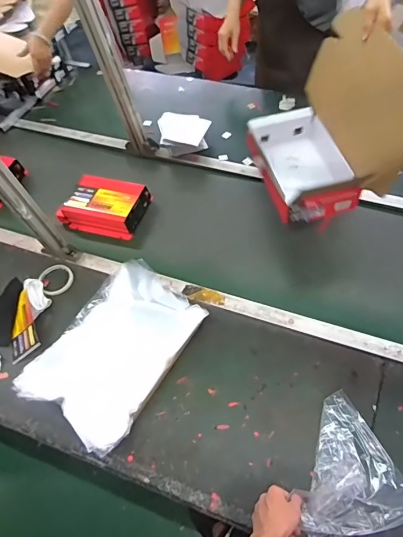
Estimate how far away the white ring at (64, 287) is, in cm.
98.6
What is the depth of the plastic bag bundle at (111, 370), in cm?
84.8
